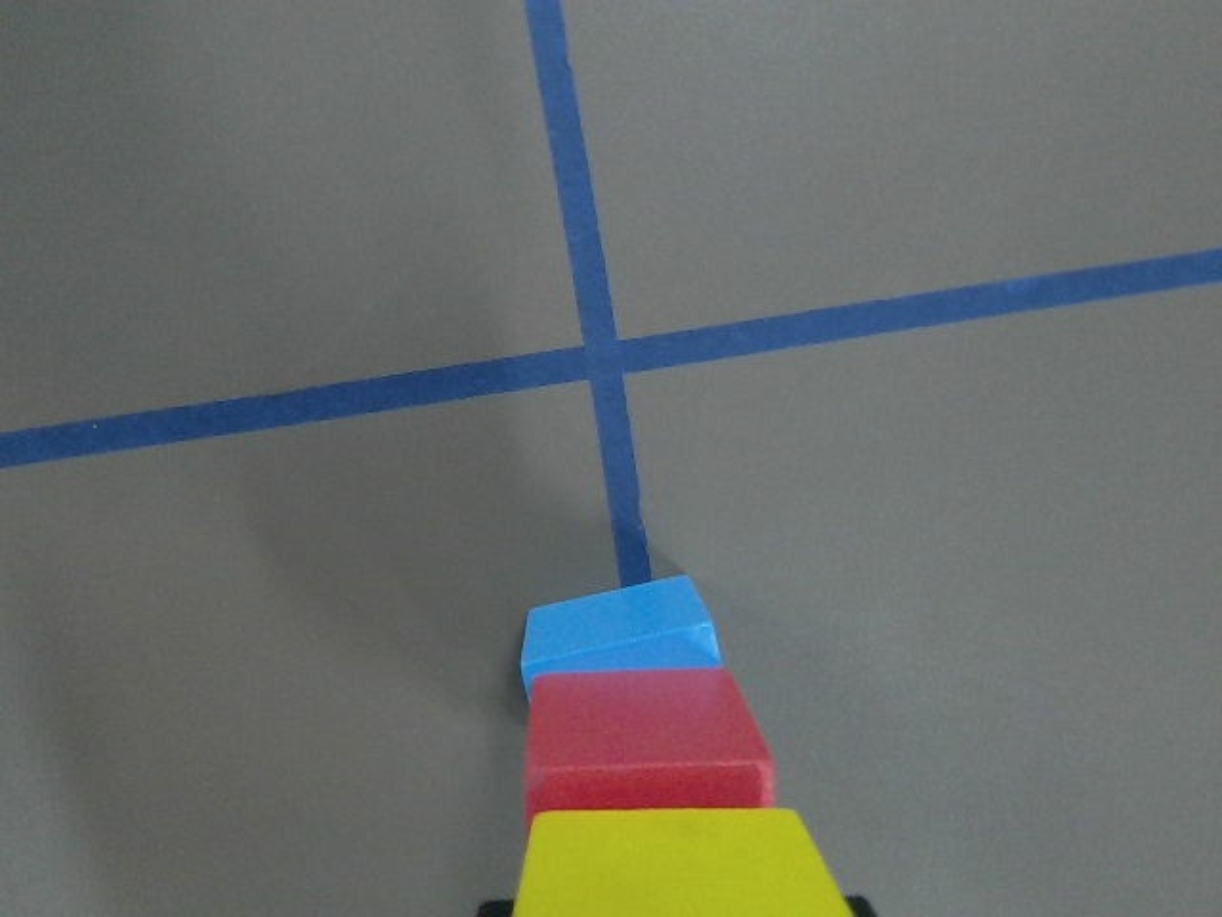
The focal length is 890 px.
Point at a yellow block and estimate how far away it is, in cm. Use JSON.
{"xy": [646, 860], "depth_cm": 14.6}
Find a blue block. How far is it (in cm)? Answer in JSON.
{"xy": [652, 625], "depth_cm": 23.1}
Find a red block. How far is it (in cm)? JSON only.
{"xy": [663, 736], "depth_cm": 18.5}
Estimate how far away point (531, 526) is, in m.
0.266
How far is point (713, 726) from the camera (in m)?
0.189
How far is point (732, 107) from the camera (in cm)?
25.3
